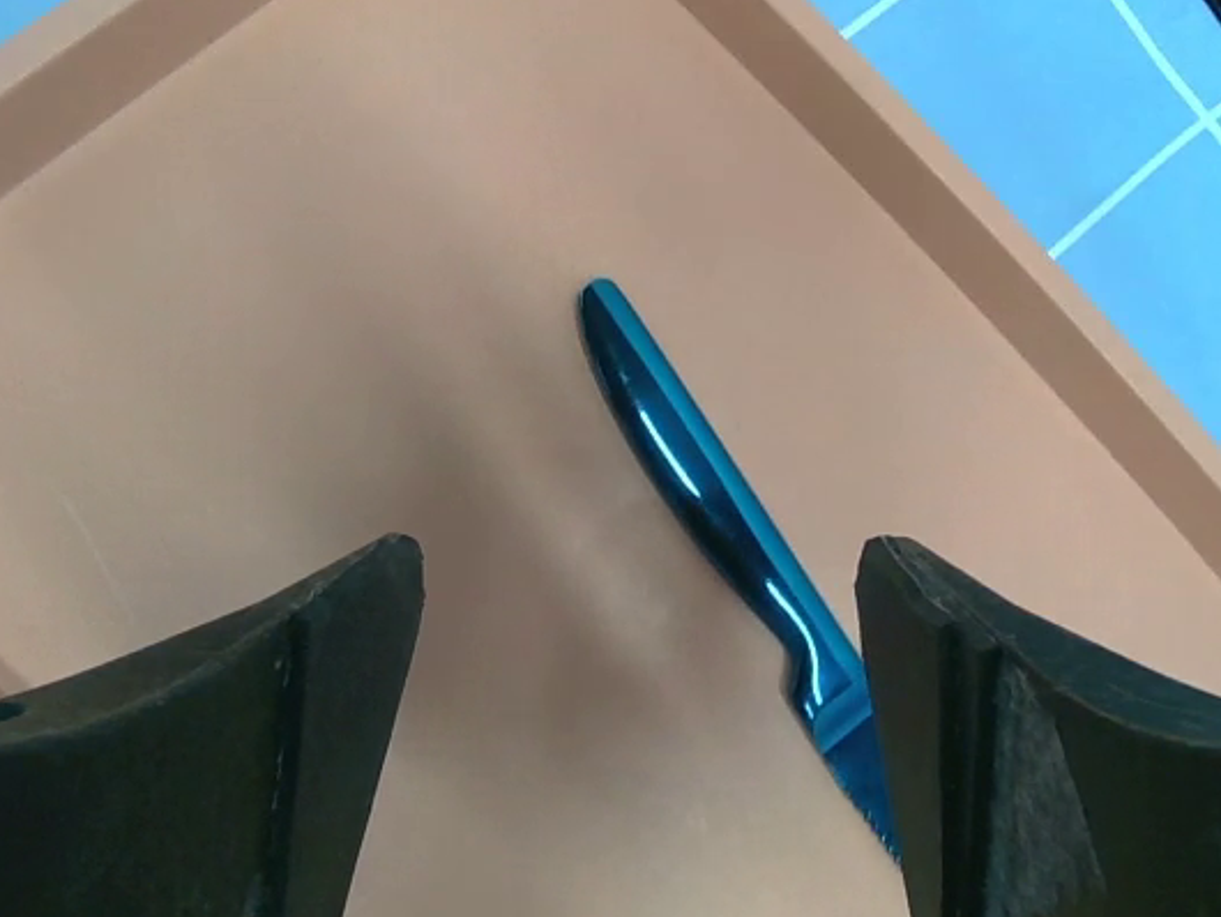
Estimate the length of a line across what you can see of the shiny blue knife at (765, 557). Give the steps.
True span ≈ 1.5 cm
Opposite edges: (729, 579), (786, 545)
Span in the image = √((786 - 729)² + (579 - 545)²) = 66 px
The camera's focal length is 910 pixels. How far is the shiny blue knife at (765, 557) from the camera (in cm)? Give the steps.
Distance = focal length · true span / span in the image = 910 · 1.5 / 66 = 20.7 cm
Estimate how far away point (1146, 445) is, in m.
0.218
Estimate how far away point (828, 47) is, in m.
0.198
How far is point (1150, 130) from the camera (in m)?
0.255
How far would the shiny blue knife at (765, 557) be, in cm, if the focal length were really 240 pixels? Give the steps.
Distance = focal length · true span / span in the image = 240 · 1.5 / 66 = 5.5 cm
